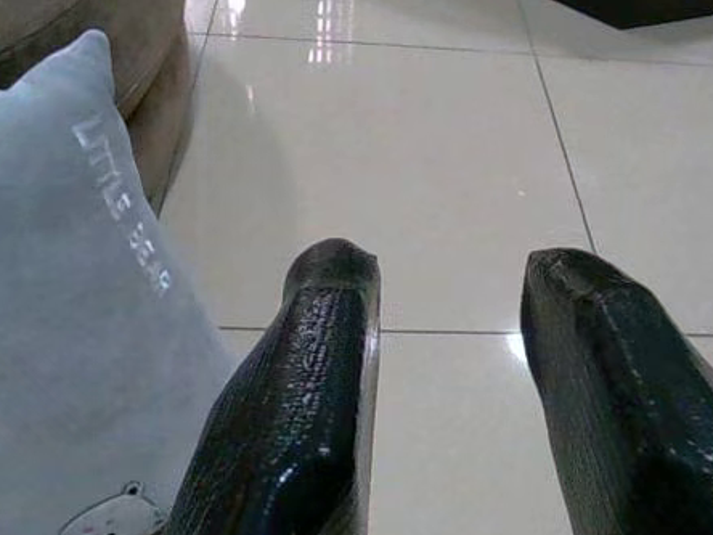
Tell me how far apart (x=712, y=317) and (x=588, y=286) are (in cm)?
79.7

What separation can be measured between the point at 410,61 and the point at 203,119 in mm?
335

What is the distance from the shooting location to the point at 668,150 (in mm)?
910

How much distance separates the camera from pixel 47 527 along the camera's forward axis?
491mm

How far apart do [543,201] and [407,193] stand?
0.183 m

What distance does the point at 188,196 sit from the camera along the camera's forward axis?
0.826 metres

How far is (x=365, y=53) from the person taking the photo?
101.1 cm

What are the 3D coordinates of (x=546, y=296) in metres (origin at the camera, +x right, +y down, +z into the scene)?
(0.026, 0.004, 0.088)

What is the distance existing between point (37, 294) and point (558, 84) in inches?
32.32

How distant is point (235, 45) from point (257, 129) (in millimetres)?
192

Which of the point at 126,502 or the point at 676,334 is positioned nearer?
the point at 676,334

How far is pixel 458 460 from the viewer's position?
0.637 metres

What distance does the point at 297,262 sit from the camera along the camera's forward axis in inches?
3.63

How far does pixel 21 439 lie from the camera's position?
45.6 centimetres

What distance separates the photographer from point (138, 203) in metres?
0.508

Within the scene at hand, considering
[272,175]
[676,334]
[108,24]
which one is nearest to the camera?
[676,334]

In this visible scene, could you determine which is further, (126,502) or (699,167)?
(699,167)

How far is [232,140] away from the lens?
882 mm

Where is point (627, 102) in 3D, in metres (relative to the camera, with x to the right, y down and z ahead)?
(0.423, -0.258, 0.972)

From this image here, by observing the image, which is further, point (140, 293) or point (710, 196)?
point (710, 196)

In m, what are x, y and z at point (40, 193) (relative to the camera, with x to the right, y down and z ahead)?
(-0.200, -0.047, 0.424)

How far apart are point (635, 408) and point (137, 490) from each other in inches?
20.80

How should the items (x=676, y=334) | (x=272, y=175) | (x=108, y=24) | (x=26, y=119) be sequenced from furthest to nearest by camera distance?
(x=272, y=175), (x=108, y=24), (x=26, y=119), (x=676, y=334)
